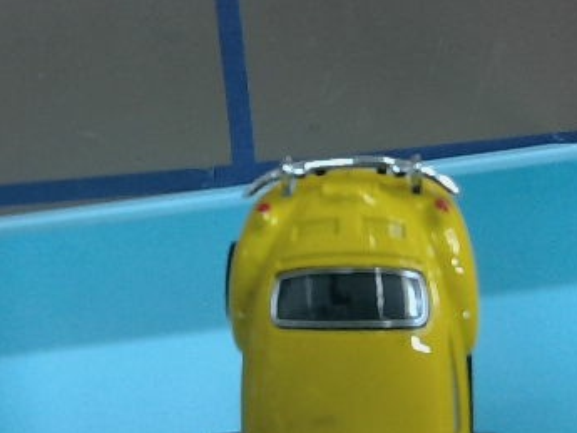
How far apart, point to point, are the surface at (365,181) and the surface at (418,305) in millimeters?
Answer: Roughly 27 millimetres.
is the surface at (117,249) closer than 600 millimetres to the camera
Write 1 for yes and 0 for no.
Answer: 1
In terms of distance from the camera, does the surface at (56,308) exceed the surface at (418,305)? Write 1 for yes and 0 for no.
Answer: 1
I need to know: is the surface at (40,420) over 150 millimetres from the camera? Write 1 for yes and 0 for no.
Answer: 1
Identify whichever of the surface at (504,62) and the surface at (365,181) lies farther from the camera.
Answer: The surface at (504,62).
At what distance from the camera does the surface at (365,74) appear in millimeters?
Answer: Roughly 334 millimetres.
